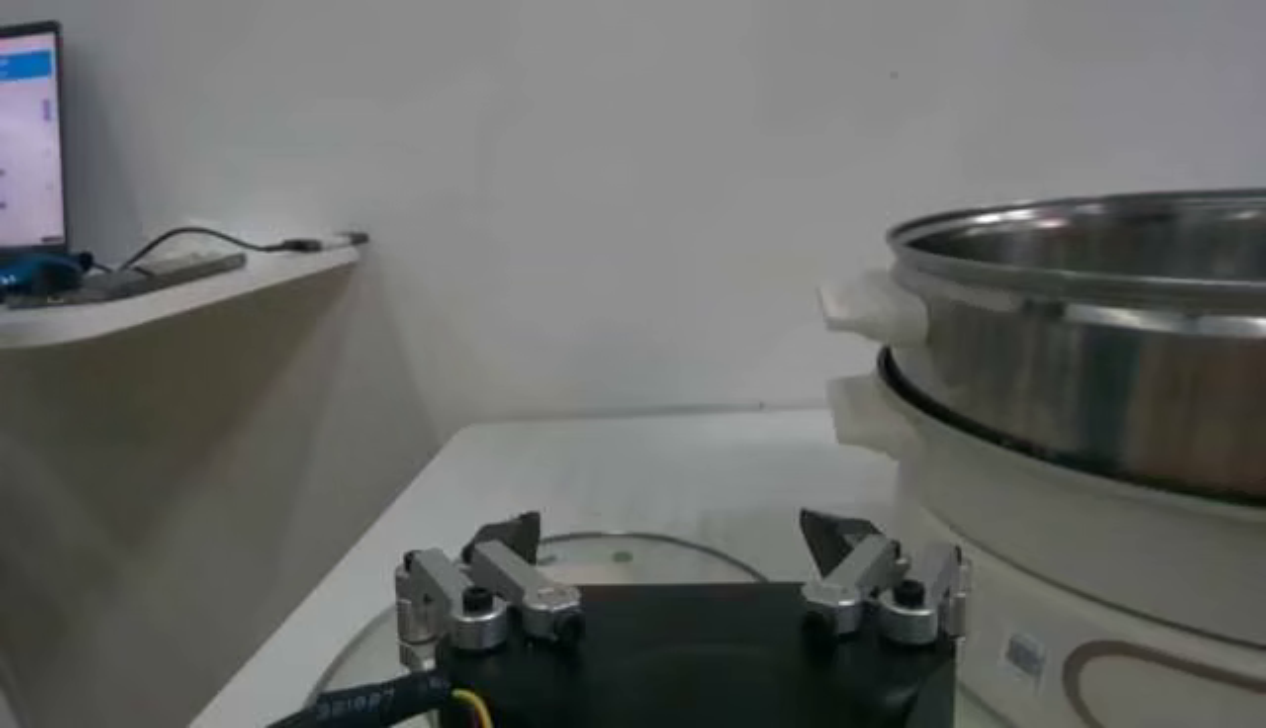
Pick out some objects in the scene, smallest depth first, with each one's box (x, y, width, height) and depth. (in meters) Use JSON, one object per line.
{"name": "stainless steel steamer pot", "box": [821, 190, 445, 312], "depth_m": 0.214}
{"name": "white electric cooker", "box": [819, 190, 447, 538], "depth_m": 0.235}
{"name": "blue object", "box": [0, 253, 83, 48], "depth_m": 0.478}

